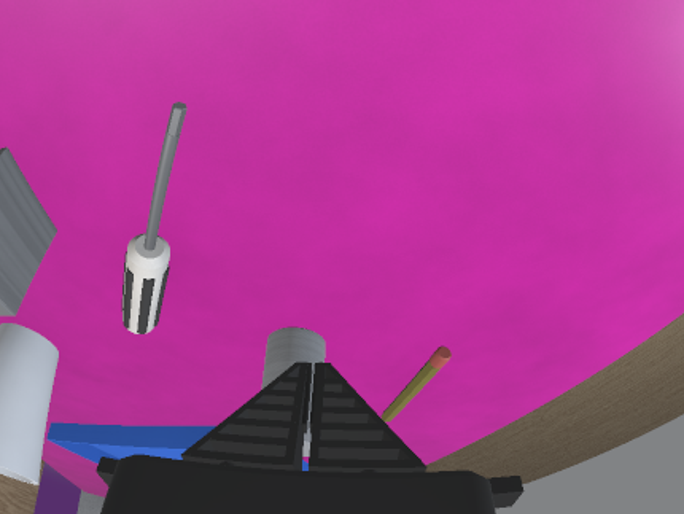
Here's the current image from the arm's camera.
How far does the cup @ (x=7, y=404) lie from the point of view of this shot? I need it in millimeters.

200

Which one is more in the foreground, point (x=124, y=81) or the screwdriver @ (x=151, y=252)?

point (x=124, y=81)

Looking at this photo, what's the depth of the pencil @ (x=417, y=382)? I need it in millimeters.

256

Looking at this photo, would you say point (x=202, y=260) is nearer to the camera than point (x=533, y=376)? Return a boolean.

true

